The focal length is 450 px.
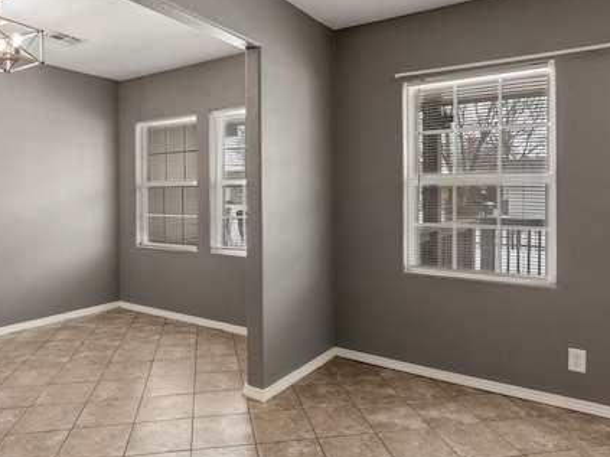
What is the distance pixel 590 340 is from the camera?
2.77m

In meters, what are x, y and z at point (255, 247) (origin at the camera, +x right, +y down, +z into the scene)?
(-0.32, 0.12, 2.89)

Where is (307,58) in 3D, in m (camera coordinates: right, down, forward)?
(0.02, -1.25, 3.26)

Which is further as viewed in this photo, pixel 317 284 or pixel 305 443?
pixel 317 284

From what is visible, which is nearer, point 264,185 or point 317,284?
point 264,185

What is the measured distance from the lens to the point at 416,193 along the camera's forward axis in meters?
3.35

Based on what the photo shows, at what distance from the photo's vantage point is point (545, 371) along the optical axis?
2.90 m

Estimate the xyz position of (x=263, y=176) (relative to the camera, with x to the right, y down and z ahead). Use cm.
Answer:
(-27, -33, 286)

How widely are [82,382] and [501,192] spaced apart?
3130 mm

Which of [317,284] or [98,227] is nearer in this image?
[317,284]

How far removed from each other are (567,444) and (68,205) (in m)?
4.66

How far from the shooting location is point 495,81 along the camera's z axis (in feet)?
9.87

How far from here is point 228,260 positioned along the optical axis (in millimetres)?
4294

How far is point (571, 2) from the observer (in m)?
2.70

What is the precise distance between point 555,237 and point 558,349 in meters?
0.69

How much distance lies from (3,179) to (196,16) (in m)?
2.99

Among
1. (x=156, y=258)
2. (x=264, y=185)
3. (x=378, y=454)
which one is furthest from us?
(x=156, y=258)

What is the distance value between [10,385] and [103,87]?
326cm

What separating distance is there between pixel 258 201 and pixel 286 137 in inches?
20.4

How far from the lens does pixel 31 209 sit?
14.3 feet

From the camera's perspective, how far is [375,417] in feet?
8.82

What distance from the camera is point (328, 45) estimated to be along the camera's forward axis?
3509 millimetres

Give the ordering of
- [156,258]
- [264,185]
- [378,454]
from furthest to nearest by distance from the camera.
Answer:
1. [156,258]
2. [264,185]
3. [378,454]
